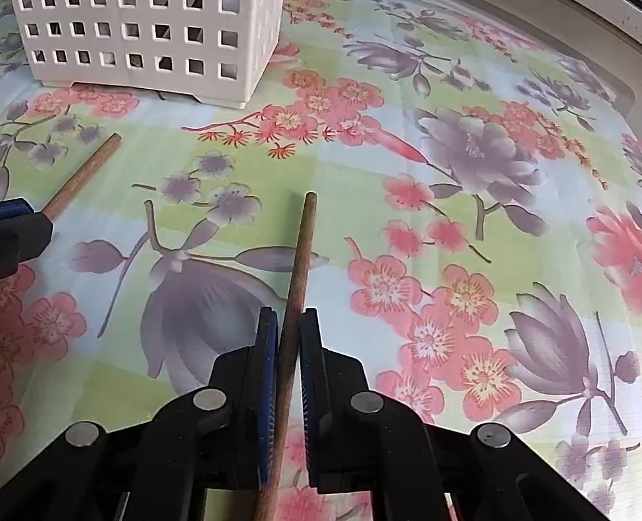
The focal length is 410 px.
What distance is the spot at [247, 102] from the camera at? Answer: 202 mm
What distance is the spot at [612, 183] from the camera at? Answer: 229 mm
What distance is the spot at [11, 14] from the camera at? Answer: 249 mm
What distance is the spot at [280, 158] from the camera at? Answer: 182 mm
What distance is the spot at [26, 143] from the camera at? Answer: 162 mm
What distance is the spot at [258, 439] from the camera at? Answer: 73 mm
